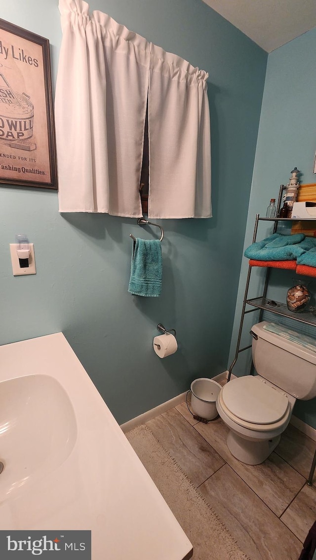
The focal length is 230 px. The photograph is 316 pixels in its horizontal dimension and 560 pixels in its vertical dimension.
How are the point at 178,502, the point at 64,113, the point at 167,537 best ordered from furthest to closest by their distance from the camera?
the point at 178,502 → the point at 64,113 → the point at 167,537

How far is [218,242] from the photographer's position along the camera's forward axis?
5.32 feet

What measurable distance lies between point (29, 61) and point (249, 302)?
1590 mm

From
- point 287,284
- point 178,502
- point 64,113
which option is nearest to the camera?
point 64,113

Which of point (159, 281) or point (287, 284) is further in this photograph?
point (287, 284)

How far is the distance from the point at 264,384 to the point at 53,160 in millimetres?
1666

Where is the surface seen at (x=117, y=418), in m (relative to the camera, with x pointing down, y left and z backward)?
(0.90, 0.26, -1.49)

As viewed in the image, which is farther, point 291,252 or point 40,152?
point 291,252

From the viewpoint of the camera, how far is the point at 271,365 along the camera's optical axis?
56.8 inches

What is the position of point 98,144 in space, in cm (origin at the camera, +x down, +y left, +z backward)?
(-54, 24, -92)

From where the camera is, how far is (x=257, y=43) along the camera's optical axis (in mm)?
1419

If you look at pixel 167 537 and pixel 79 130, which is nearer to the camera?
pixel 167 537

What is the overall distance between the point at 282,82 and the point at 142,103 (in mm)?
1026

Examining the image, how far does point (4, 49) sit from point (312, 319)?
5.91 feet

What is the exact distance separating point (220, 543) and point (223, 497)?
0.19m

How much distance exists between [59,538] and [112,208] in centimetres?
104

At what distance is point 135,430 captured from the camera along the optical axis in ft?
5.15

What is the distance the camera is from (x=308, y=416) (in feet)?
5.16

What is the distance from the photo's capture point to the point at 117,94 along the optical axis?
0.99 meters

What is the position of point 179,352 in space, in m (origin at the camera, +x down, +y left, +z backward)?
(0.52, -0.16, -1.67)

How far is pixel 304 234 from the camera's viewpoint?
1396 mm

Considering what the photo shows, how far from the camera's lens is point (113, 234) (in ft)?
3.78

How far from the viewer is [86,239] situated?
1079 mm
